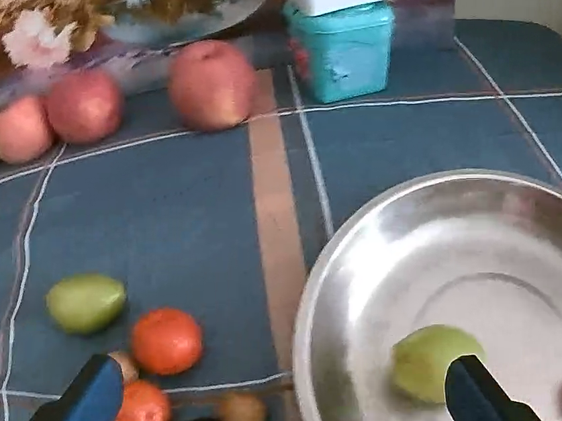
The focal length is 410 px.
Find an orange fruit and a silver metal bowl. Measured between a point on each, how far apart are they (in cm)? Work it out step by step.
Orange fruit: pixel (166, 339), depth: about 21.1 cm
Silver metal bowl: pixel (490, 254), depth: about 24.9 cm
Difference in the image plane: about 20.6 cm
Depth difference = 24.9 - 21.1 = 3.8 cm
Straight-line distance = sqrt(difference in the image plane^2 + depth difference^2) = sqrt(20.6^2 + 3.8^2) = 20.9 cm
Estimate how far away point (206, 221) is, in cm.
28.5
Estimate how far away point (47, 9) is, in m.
0.316
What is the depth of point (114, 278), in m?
0.268
